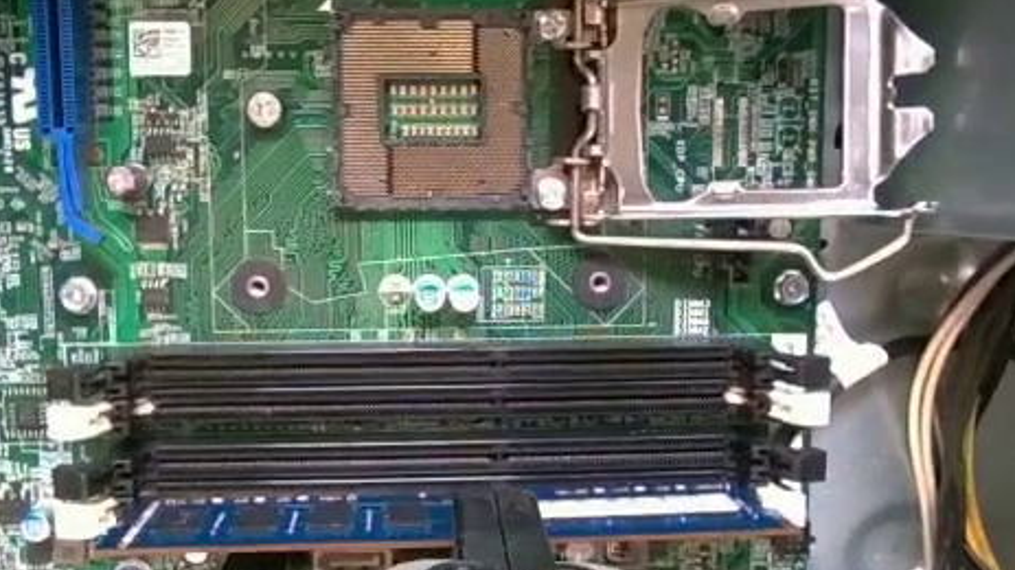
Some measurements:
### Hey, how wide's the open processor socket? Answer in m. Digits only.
0.039

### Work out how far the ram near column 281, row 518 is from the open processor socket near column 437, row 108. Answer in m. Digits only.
0.092

